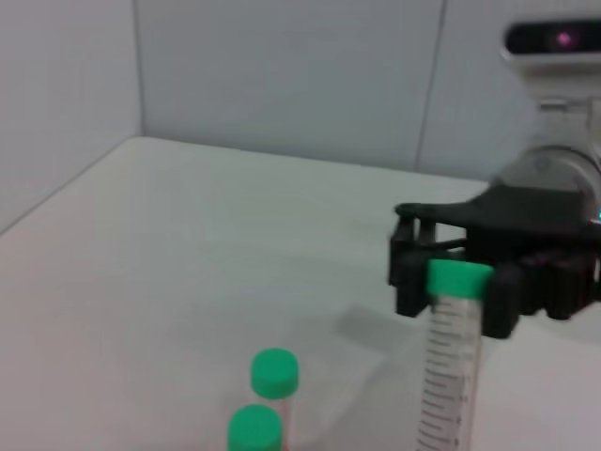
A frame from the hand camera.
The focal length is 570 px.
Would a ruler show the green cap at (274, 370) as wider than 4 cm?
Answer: No.
